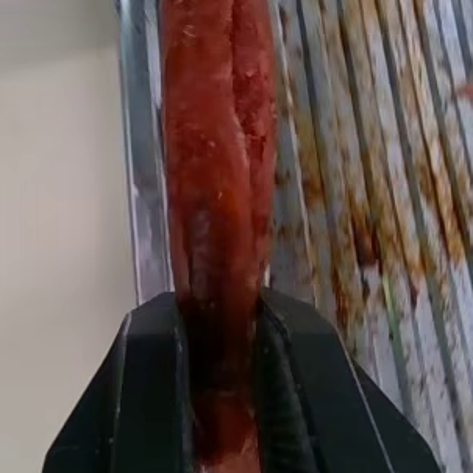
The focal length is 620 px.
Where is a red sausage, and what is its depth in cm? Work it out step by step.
Pixel: (219, 197)
Edges: (170, 252), (269, 251)
Size in the image = sqrt((269 - 170)^2 + (252 - 251)^2) = 99 px
Actual size: about 1.5 cm
Distance = focal length * actual size / size in the image = 620 * 1.5 / 99 = 9.4 cm
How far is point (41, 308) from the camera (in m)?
0.158
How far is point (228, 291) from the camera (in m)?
0.089
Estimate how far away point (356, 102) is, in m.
0.180
